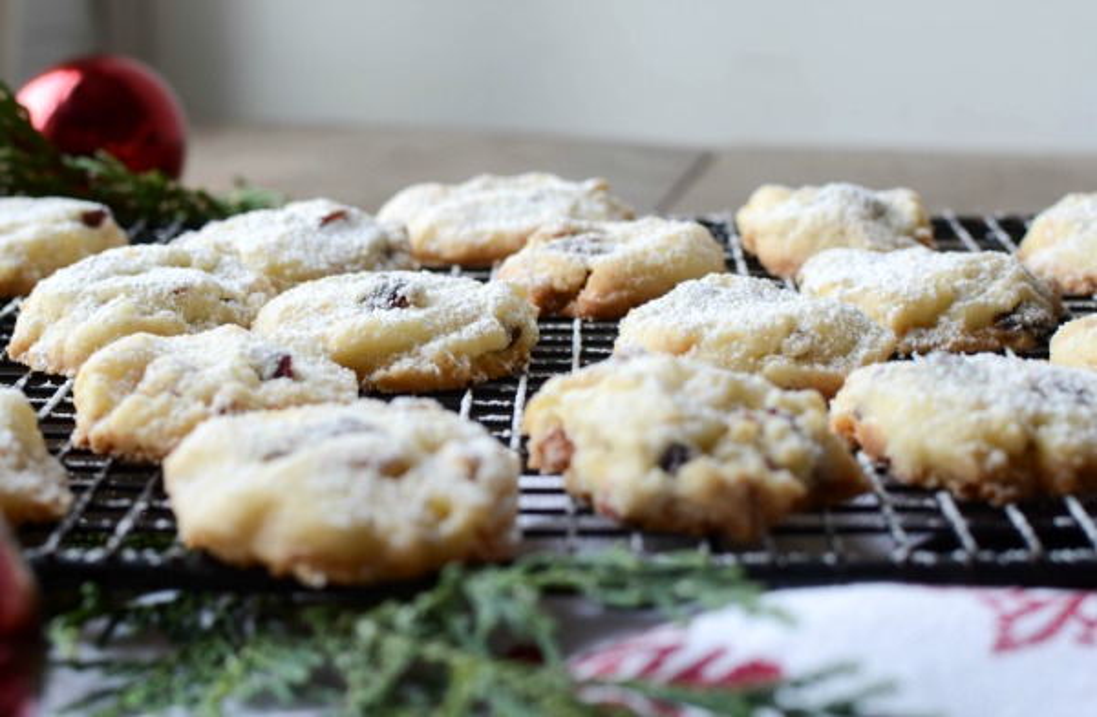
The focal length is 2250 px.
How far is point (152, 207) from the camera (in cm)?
64.9
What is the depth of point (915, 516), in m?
0.45
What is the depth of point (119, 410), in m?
0.47
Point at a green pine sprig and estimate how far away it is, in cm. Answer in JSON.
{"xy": [408, 644], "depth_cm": 40.1}
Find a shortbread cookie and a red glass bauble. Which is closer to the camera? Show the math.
Shortbread cookie: at (344, 491), depth ≈ 42.3 cm
Red glass bauble: at (110, 112), depth ≈ 72.2 cm
Comparison: 42.3 < 72.2
Answer: shortbread cookie
